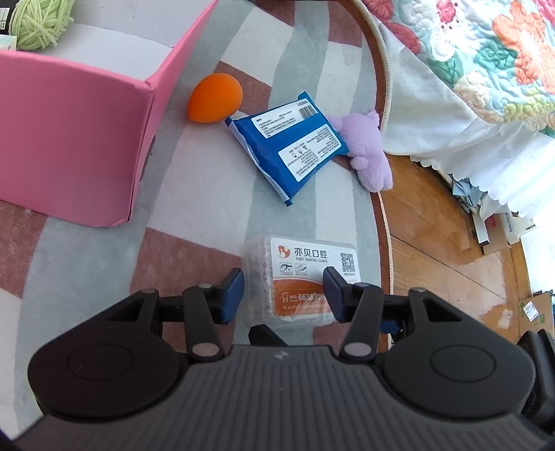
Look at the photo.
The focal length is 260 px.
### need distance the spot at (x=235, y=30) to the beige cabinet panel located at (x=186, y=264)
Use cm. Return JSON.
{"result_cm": null}

### Give me the depth of the blue wipes pack. Use cm. Return JSON.
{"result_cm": 22.1}

### In three-dimensional space, how far apart are the pink box located at (x=69, y=138) and the spot at (x=292, y=379) (cm)? Return JSON.
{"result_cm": 9.2}

